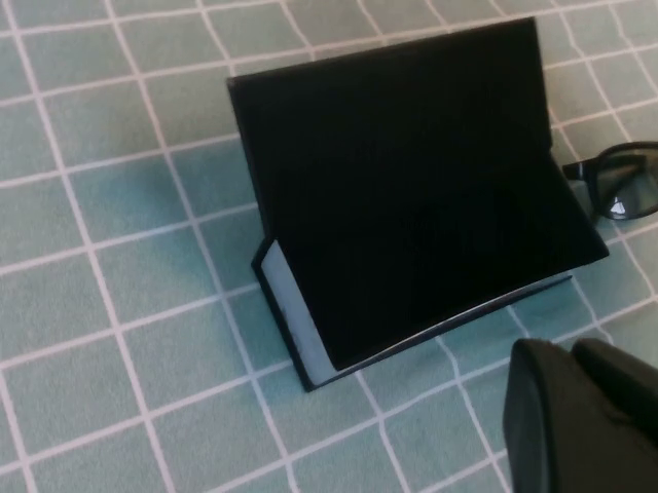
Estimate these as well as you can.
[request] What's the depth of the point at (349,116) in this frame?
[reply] That's 275 mm.
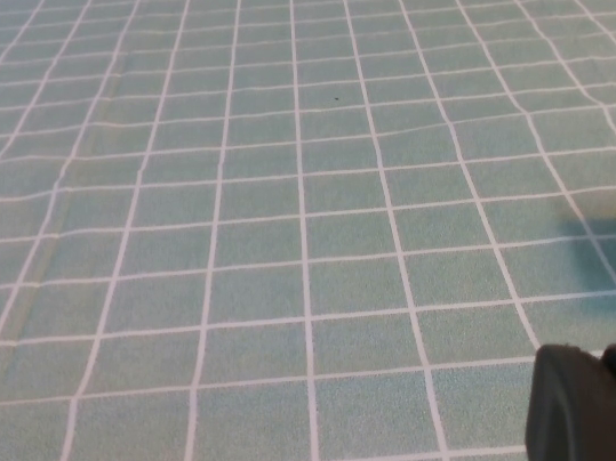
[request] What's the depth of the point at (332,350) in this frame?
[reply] That's 302 mm.
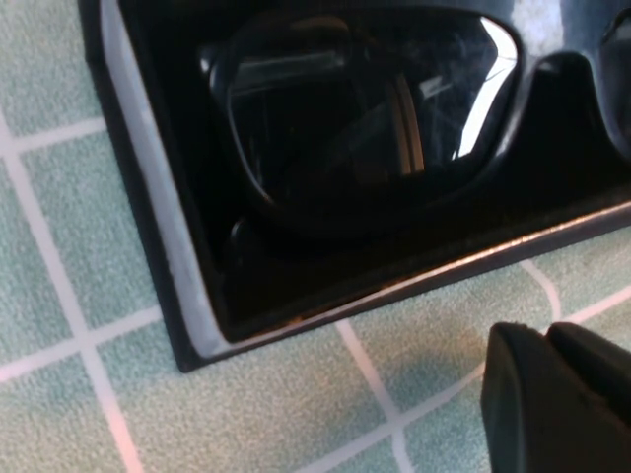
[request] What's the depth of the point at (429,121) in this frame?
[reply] That's 104 mm.
